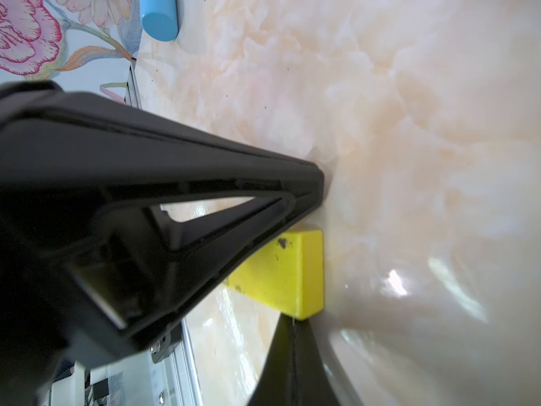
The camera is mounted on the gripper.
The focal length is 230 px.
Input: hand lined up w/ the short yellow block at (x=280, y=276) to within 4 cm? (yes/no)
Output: Yes.
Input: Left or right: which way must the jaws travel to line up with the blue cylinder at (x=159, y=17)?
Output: left
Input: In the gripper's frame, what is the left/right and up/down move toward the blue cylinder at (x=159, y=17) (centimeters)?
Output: left by 12.4, then up by 13.0
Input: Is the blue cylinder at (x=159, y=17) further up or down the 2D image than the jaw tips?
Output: Up.
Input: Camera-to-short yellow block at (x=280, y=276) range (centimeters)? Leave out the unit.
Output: 8.5
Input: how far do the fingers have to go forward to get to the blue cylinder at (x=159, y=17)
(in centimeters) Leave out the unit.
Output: 17.9
